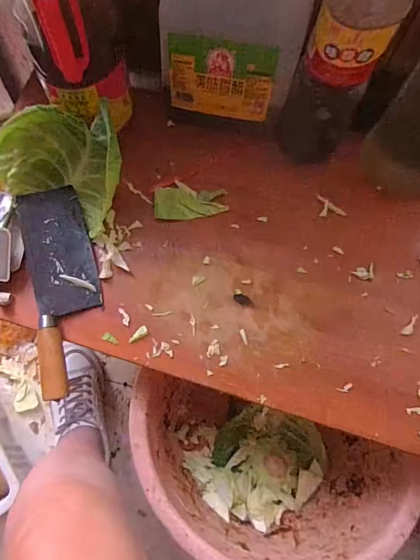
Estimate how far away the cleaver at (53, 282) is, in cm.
50.7
